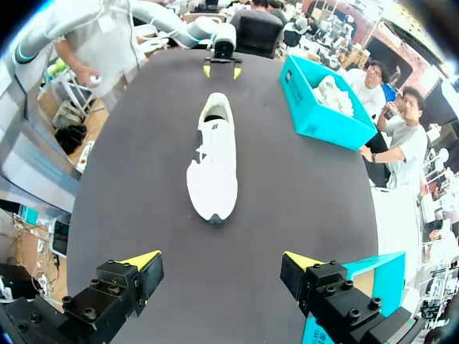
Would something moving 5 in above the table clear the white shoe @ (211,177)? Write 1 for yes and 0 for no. 1
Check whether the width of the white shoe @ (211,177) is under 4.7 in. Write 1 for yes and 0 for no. 1
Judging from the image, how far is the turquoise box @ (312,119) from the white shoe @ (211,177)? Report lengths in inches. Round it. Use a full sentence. In the real scene, the turquoise box @ (312,119) and the white shoe @ (211,177) are separated by 14 in, point to point.
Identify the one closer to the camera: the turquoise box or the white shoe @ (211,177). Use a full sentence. In this photo, of the turquoise box and the white shoe @ (211,177), the one closer to the camera is the white shoe.
